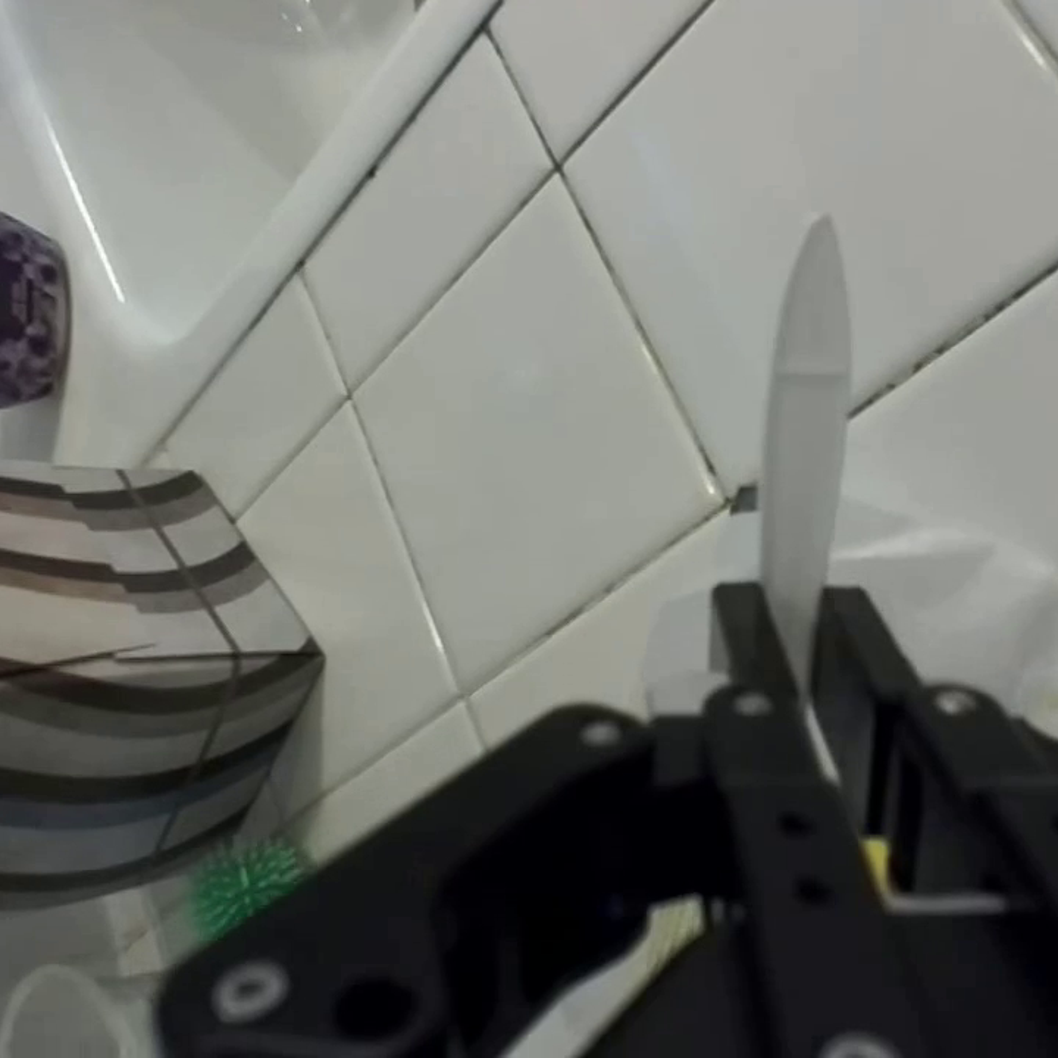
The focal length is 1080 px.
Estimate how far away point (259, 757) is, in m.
0.385
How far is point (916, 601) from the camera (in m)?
0.240
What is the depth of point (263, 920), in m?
0.092
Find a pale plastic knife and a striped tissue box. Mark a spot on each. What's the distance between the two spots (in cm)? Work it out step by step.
Pale plastic knife: pixel (810, 397), depth: about 16.3 cm
Striped tissue box: pixel (58, 691), depth: about 30.9 cm
Difference across the image: about 19.9 cm
Depth difference = 30.9 - 16.3 = 14.6 cm
Distance = sqrt(difference across the image^2 + depth difference^2) = sqrt(19.9^2 + 14.6^2) = 24.7 cm
